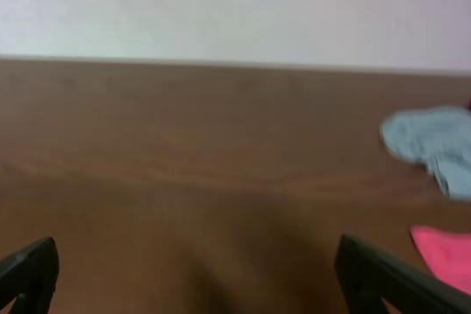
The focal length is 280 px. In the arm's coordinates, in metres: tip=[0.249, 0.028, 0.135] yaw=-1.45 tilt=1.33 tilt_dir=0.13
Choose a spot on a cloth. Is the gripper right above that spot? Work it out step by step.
Cloth: at (428, 136)
Going straight down, the gripper lands: below the picture
Error right in the picture: about 0.296 m
Error up in the picture: about 0.250 m
Picture right, in the arm's axes = (cos(yaw), sin(yaw)) = (cos(-1.45), sin(-1.45)) = (0.121, -0.993)
Picture up, in the arm's axes = (-sin(yaw), cos(yaw)) = (0.993, 0.121)
Move = error right * picture right + error up * picture up = 0.296 * (0.121, -0.993) + 0.250 * (0.993, 0.121) = (0.284, -0.264) m
Goal = tip + move = (0.249, 0.028) + (0.284, -0.264) = (0.533, -0.236) m
Distance to move = sqrt(0.284^2 + (-0.264)^2) = 0.388 m
Lined up (within 0.02 m)? 0.388 >= 0.02, so no
